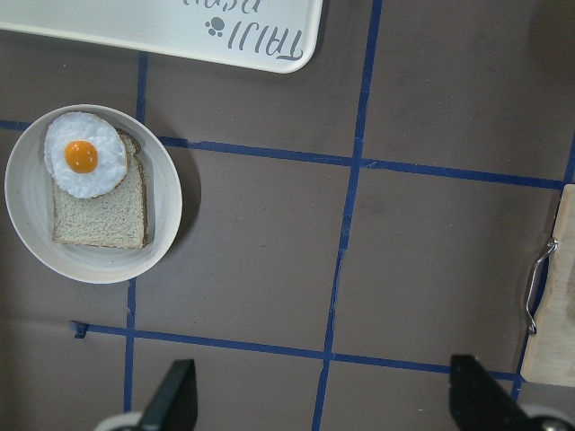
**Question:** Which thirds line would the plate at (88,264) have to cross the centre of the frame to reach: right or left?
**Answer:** right

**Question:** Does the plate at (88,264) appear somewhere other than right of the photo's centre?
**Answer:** yes

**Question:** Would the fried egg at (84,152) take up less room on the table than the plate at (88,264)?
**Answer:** yes

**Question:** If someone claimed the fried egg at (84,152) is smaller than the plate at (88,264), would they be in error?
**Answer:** no

